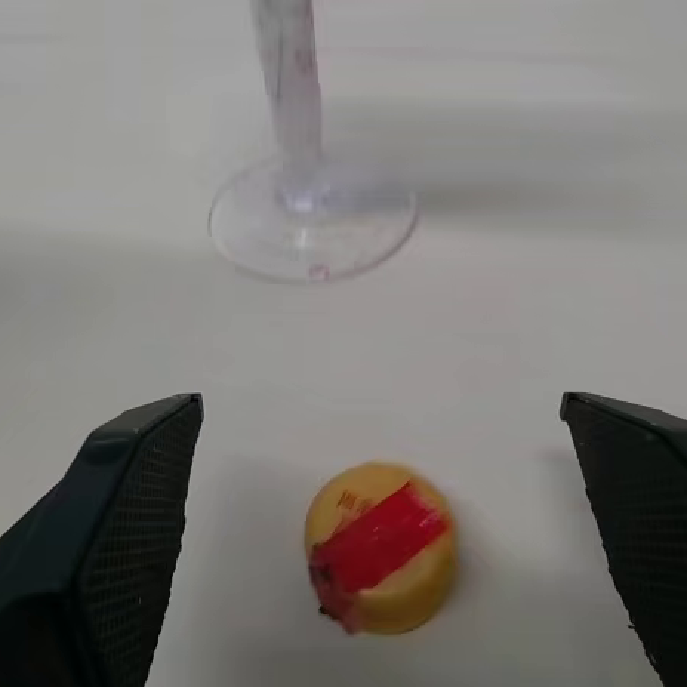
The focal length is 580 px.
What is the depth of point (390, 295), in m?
0.190
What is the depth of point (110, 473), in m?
0.070
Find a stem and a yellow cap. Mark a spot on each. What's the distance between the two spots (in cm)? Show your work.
Stem: at (282, 88), depth: about 16.9 cm
Yellow cap: at (400, 603), depth: about 11.0 cm
Gap across the image: about 12.8 cm
Depth gap = 16.9 - 11.0 = 5.9 cm
Straight-line distance = sqrt(gap across the image^2 + depth gap^2) = sqrt(12.8^2 + 5.9^2) = 14.1 cm
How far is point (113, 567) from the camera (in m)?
0.065
